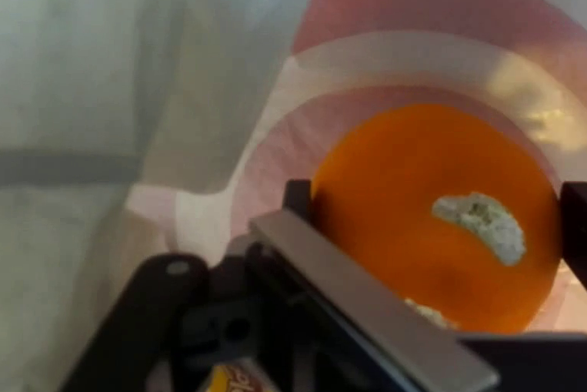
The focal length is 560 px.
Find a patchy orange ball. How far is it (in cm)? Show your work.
Location: (419, 183)
Opposite edges: (343, 137), (551, 287)
Span in pixels = sqrt((551 - 343)^2 + (287 - 137)^2) = 256 px
Actual span: about 6.8 cm
Depth = focal length * actual span / span in pixels = 560 * 6.8 / 256 = 14.9 cm
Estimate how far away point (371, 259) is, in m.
0.141
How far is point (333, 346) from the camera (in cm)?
9.3
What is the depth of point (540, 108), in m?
0.186
